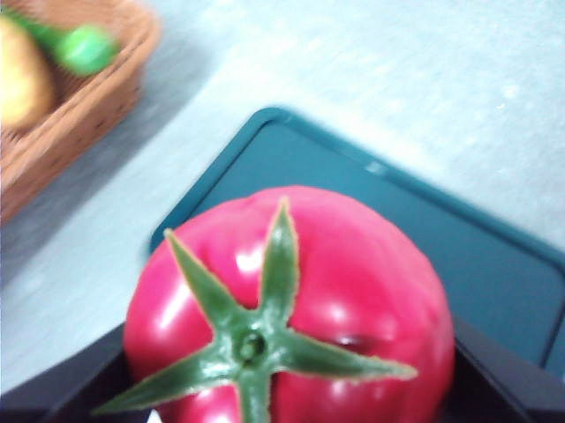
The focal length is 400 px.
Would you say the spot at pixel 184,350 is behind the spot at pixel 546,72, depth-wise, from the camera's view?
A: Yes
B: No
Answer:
B
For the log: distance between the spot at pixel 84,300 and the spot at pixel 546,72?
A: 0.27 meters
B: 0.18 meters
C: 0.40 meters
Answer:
C
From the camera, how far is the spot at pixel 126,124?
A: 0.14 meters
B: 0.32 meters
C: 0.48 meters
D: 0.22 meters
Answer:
B
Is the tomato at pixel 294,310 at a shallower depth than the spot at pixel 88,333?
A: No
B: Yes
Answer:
B
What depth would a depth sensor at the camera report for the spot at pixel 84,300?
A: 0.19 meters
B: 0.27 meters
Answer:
B
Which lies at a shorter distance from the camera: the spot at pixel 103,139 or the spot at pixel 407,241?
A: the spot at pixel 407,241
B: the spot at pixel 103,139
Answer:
A
